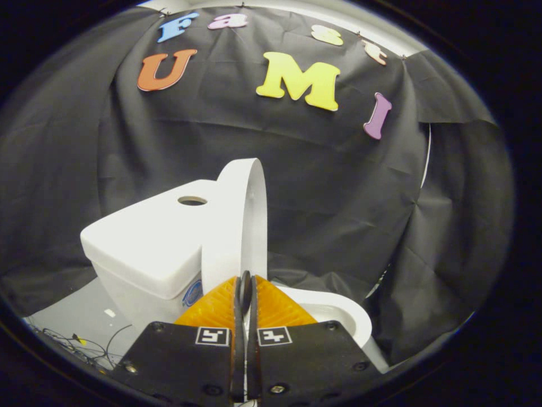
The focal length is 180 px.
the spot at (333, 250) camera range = 104.9 centimetres
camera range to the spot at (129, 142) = 70.6 centimetres
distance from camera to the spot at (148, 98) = 62.5 centimetres
